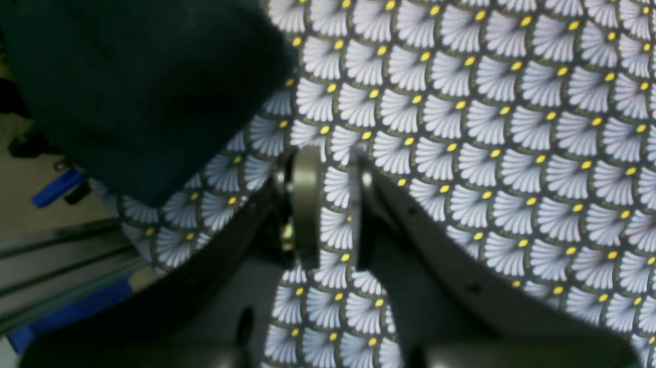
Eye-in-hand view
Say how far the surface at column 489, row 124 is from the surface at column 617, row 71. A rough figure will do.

0.09 m

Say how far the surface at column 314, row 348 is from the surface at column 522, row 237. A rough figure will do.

0.16 m

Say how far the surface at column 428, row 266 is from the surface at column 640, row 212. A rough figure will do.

0.22 m

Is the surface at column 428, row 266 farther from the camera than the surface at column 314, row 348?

No

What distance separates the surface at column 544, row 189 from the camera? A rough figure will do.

0.19 m

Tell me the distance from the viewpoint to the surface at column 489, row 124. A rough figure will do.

0.19 m

